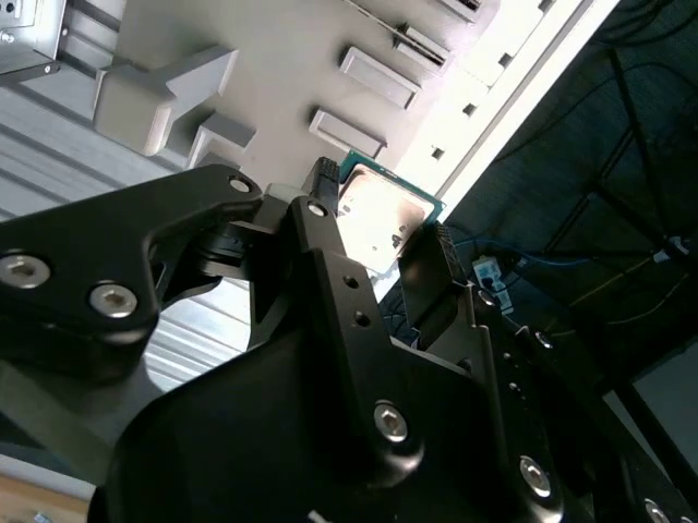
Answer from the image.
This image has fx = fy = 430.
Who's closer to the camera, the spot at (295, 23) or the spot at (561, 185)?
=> The spot at (295, 23).
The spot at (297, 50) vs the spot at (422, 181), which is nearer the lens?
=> The spot at (297, 50).
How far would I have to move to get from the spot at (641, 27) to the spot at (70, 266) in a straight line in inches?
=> ~52.3 inches.
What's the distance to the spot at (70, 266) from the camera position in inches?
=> ~2.6 inches.
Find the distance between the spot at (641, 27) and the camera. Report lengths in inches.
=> ~40.0 inches.
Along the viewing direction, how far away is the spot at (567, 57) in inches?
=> ~11.8 inches.
